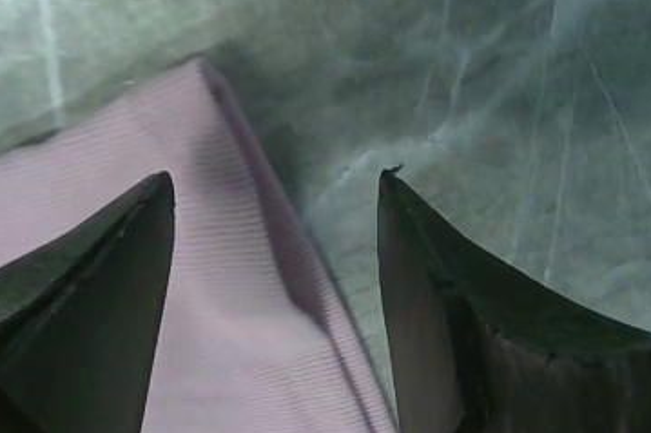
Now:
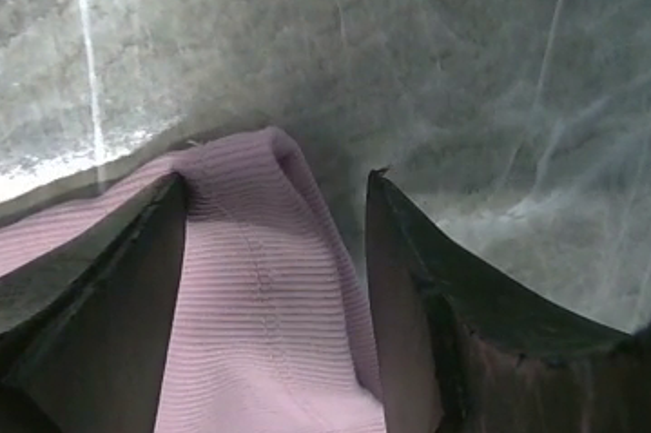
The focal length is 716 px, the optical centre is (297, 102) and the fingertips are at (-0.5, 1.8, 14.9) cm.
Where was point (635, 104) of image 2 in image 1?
[530, 29]
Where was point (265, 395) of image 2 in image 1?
[213, 325]
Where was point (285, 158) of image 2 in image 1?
[216, 92]
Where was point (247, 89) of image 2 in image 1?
[187, 34]
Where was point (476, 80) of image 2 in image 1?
[387, 14]
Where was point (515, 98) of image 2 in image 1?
[424, 29]
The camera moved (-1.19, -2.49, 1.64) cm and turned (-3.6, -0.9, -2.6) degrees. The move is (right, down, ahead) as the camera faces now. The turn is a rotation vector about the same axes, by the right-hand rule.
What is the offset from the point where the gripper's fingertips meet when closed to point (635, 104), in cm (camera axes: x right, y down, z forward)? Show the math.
Same point in image 1: (530, 29)
Lens distortion: small
With the camera's turn undone = (530, 29) rotated by (3.6, 0.9, 2.6) degrees = (549, -6)
Disparity in y = -6 - 104 = -110 px
Pixels from centre = -6 - 102 = -108 px
Depth = (focal length × move down - pixels from centre × move ahead) / disparity = (716 × (-2.49) - (-108) × 1.64) / (-110) = (-1782.84 - (-177.12)) / (-110) = -1605.72 / (-110) = 14.6 cm
Right of the camera = (x - centre x) × depth / focal length = (635 - 297) × 14.6 / 716 = 6.9 cm
Down from the camera = (y - centre y) × depth / focal length = (104 - 102) × 14.6 / 716 = 0.0 cm
From the fingertips = (right, down, depth) - fingertips = (6.9, 0.0, 14.6) - (-0.5, 1.8, 14.9) = (7.4, -1.8, -0.3) cm
Would the fingertips close on that exact spot? no
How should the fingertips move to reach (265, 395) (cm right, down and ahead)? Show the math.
Same point in image 1: (213, 325)
Lens distortion: small
With the camera's turn undone = (213, 325) rotated by (3.6, 0.9, 2.6) degrees = (217, 273)
Disparity in y = 273 - 395 = -122 px
Pixels from centre = 273 - 102 = 171 px
Depth = (focal length × move down - pixels from centre × move ahead) / disparity = (716 × (-2.49) - 171 × 1.64) / (-122) = (-1782.84 - 280.44) / (-122) = -2063.28 / (-122) = 16.9 cm
Right of the camera = (x - centre x) × depth / focal length = (265 - 297) × 16.9 / 716 = -0.8 cm
Down from the camera = (y - centre y) × depth / focal length = (395 - 102) × 16.9 / 716 = 6.9 cm
From the fingertips = (right, down, depth) - fingertips = (-0.8, 6.9, 16.9) - (-0.5, 1.8, 14.9) = (-0.3, 5.1, 2.0) cm
Would the fingertips close on that exact spot? no
